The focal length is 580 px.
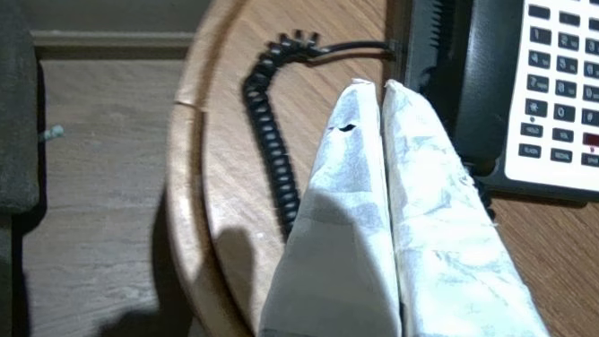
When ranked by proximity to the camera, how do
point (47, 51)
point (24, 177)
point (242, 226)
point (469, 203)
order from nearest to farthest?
point (469, 203) < point (242, 226) < point (24, 177) < point (47, 51)

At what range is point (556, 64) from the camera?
13.83 inches

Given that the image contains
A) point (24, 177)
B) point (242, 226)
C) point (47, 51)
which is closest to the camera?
point (242, 226)

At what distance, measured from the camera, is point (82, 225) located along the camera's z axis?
859mm

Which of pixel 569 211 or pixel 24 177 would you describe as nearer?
pixel 569 211

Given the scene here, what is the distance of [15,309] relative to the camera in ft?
2.73

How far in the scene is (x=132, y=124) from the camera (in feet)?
2.89

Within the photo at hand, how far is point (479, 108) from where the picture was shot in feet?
1.01

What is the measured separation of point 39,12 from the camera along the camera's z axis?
0.69 meters

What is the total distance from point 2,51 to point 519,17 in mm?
486

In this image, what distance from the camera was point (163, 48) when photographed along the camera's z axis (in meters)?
0.85

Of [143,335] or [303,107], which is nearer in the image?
[303,107]

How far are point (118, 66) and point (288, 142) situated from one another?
604 mm

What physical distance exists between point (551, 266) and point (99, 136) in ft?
2.23

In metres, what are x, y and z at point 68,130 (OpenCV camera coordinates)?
(-0.333, -0.057, 0.859)

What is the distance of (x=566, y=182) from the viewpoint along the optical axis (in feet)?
1.16

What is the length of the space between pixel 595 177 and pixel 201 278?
24.6cm

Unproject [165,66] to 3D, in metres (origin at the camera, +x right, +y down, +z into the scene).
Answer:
(-0.204, -0.157, 0.895)

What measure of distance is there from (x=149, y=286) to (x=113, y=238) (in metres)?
0.09

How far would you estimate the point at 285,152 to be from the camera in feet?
1.11

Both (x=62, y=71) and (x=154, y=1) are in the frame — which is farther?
(x=62, y=71)

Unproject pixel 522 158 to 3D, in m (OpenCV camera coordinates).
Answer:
(0.135, -0.007, 0.348)

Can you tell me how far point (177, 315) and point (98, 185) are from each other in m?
0.23
